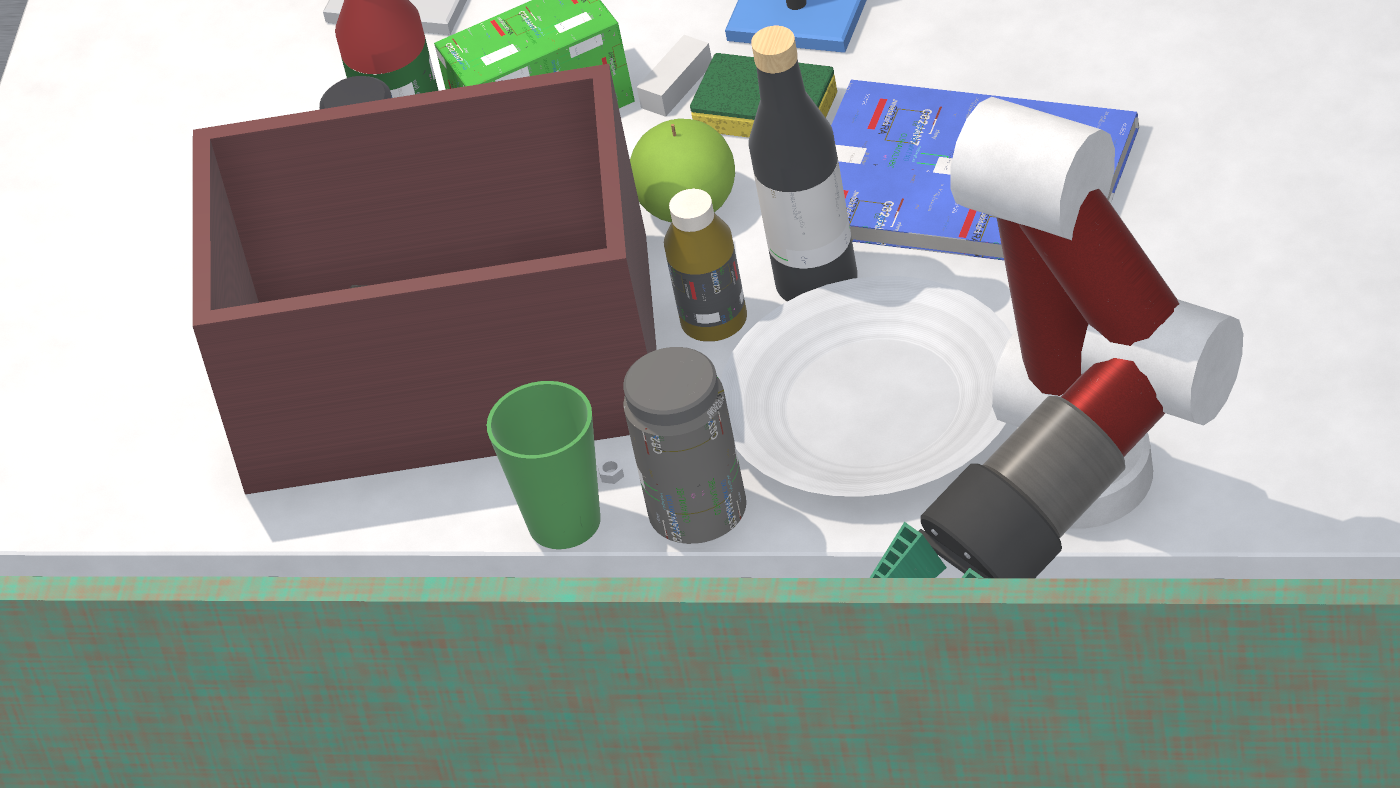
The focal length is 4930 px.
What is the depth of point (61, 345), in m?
3.62
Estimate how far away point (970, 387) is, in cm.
344.0
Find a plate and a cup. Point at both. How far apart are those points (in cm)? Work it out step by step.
Plate: at (866, 386), depth ≈ 346.0 cm
Cup: at (549, 460), depth ≈ 332.2 cm
Difference across the image ≈ 22.4 cm
Depth difference = 346.0 − 332.2 = 13.8 cm
Distance = √(difference across the image² + depth difference²) = √(22.4² + 13.8²) = 26.3 cm
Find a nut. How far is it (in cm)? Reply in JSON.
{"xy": [610, 466], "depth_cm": 344.4}
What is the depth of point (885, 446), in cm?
341.7
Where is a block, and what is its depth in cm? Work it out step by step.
Position in the image: (674, 75)
Opposite edges: (645, 108), (704, 42)
Size in pixels = √((704 − 645)² + (108 − 42)²) = 89 px
Real size ≈ 7.0 cm
Distance from the camera = focal length × real size ÷ size in pixels = 4930 × 7.0 ÷ 89 = 387.8 cm
